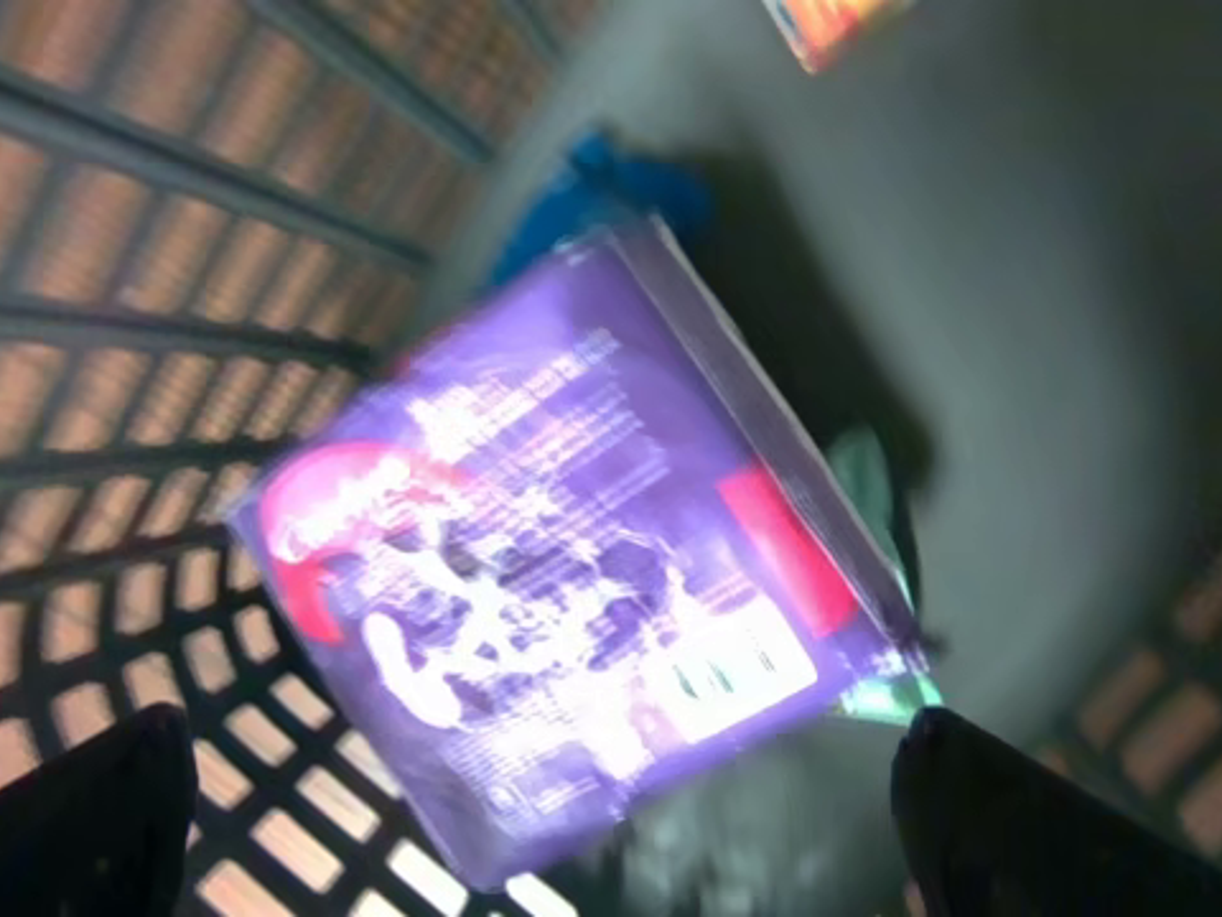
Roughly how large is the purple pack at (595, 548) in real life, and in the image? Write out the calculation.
True size ~ 13.2 cm
Endpoints: (342, 710), (796, 422)
Apparent size = sqrt((796 - 342)**2 + (710 - 422)**2) = 538 px
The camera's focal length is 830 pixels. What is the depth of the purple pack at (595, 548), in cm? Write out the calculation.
Depth = focal length * true size / apparent size = 830 * 13.2 / 538 = 20.4 cm
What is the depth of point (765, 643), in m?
0.179
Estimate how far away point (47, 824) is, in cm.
7.2
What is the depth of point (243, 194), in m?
0.175
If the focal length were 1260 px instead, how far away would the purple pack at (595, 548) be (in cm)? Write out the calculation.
Depth = focal length * true size / apparent size = 1260 * 13.2 / 538 = 30.9 cm
